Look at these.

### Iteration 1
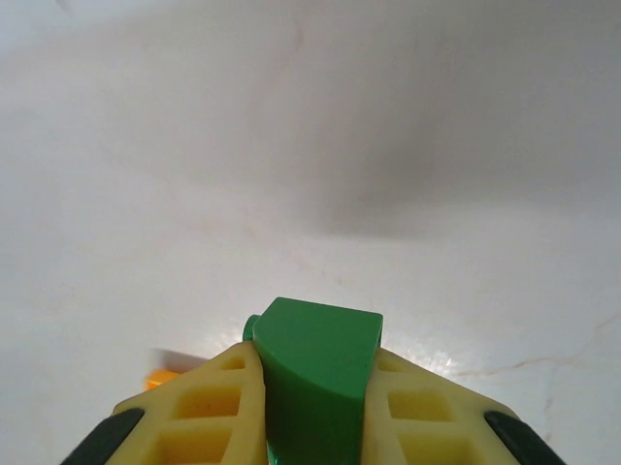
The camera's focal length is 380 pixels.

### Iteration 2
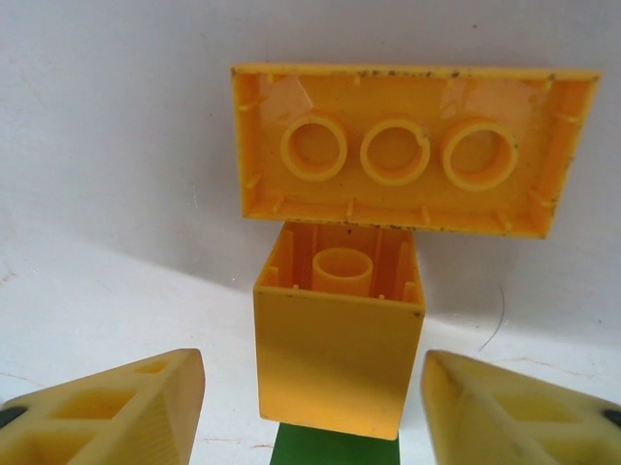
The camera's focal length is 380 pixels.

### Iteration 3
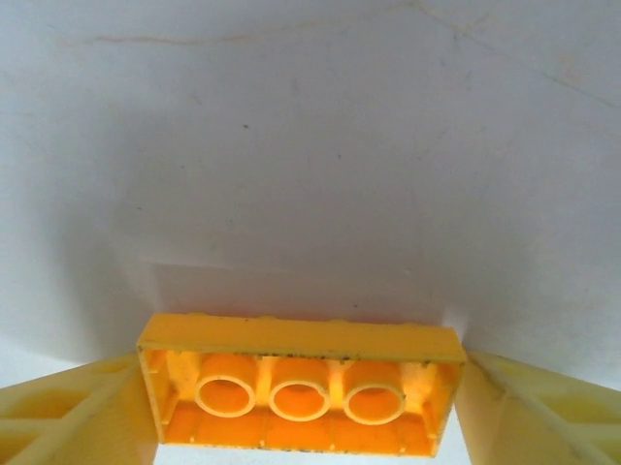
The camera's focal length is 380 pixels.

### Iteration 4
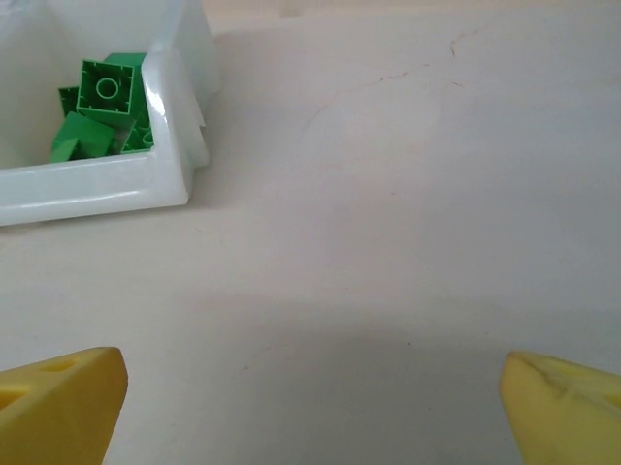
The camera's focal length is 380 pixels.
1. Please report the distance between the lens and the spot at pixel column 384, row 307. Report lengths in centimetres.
17.0 cm
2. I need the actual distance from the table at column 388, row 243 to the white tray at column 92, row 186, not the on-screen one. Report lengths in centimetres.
15.9 cm
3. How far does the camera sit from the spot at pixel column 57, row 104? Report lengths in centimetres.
28.4 cm
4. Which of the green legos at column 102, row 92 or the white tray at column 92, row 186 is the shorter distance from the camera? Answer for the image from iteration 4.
the white tray
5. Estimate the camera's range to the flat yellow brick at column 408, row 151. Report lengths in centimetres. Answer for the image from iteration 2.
7.8 cm
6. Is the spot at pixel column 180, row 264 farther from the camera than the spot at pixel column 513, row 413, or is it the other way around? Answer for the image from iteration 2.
the spot at pixel column 180, row 264
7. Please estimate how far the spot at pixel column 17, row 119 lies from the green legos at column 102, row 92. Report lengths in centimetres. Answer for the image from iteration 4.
6.0 cm
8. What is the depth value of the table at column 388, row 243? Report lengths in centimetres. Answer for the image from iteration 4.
19.2 cm
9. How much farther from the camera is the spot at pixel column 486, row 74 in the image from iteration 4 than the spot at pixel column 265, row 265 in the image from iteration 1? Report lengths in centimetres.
11.4 cm
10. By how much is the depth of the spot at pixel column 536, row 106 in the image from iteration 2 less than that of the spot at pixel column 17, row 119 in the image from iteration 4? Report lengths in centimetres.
17.9 cm
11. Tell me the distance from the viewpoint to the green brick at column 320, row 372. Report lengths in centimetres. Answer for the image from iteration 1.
7.6 cm
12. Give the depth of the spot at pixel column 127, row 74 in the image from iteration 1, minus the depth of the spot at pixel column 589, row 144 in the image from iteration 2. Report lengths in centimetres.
8.3 cm
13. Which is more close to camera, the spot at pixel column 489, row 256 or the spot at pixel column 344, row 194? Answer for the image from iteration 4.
the spot at pixel column 489, row 256
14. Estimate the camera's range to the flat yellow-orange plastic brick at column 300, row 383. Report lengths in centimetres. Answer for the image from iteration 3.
7.7 cm
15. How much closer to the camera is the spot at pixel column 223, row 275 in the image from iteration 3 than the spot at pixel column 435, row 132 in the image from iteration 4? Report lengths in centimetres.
16.2 cm
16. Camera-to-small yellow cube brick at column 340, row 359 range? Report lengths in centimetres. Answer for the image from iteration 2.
7.6 cm
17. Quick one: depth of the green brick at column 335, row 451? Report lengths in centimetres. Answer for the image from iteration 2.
9.1 cm
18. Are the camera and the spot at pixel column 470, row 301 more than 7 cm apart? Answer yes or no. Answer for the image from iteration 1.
yes
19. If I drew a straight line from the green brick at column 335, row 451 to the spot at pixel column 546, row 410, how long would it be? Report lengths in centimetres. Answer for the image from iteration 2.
4.8 cm
